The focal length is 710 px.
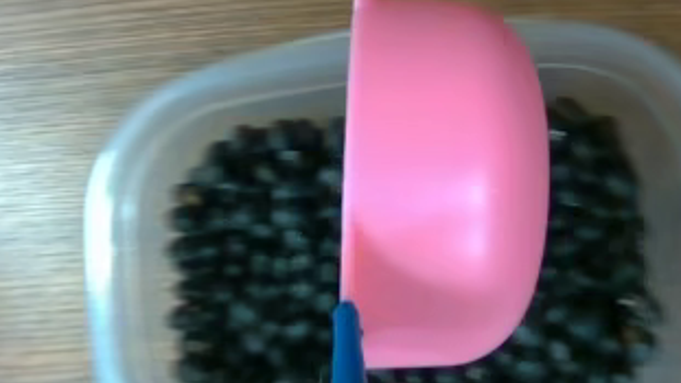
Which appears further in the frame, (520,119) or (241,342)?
(241,342)

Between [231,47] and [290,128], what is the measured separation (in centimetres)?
6.7

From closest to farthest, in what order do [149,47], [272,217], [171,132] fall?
[171,132], [272,217], [149,47]

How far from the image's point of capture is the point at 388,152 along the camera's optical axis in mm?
121

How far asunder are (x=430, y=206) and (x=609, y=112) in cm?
9.3

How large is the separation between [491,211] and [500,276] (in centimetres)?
1.2

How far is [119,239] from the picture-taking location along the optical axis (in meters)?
0.186

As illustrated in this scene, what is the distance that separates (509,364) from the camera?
201 mm

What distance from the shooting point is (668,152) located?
0.175m

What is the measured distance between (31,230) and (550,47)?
20.1cm

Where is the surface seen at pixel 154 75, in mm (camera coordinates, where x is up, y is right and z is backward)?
(43, -68, -260)

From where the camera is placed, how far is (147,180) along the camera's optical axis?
0.191 meters

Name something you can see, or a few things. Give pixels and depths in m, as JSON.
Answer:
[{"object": "tiny matte black beans", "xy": [237, 268], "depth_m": 0.210}, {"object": "pink plastic measuring scoop", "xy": [445, 182], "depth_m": 0.122}]

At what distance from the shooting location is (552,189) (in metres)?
0.205

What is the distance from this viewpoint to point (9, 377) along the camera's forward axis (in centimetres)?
27.1

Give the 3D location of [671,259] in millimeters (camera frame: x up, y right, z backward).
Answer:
(-18, 90, -191)

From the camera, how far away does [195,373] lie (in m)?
0.201

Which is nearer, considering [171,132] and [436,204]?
[436,204]
